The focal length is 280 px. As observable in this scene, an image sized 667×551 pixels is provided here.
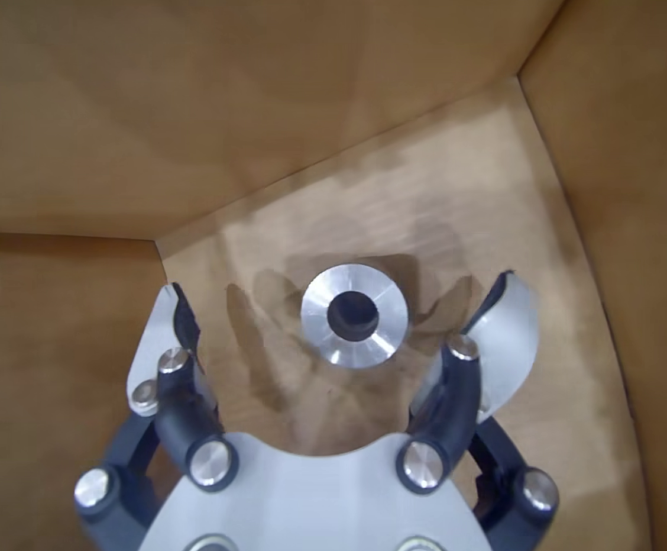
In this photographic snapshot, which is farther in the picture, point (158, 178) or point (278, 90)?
point (158, 178)

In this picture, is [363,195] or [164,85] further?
[363,195]

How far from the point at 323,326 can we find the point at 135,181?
8.6 centimetres

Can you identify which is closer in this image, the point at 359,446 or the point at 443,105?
the point at 443,105

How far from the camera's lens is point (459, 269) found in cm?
13.6

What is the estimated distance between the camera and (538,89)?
0.368 feet

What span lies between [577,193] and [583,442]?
118 millimetres

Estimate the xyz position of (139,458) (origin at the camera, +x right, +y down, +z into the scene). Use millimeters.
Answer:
(-54, 51, 75)

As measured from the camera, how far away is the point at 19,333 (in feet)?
0.308

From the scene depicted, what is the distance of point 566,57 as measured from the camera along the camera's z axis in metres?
0.091

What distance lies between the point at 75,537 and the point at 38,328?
0.077 metres

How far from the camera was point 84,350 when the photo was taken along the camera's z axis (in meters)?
0.114

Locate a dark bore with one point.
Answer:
(353,316)

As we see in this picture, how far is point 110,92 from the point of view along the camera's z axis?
5.8 cm

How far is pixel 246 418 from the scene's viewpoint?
166 mm

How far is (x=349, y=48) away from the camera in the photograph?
0.072 metres

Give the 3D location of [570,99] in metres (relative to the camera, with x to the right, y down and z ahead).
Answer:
(0.090, -0.066, 0.098)

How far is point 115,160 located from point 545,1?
142 millimetres
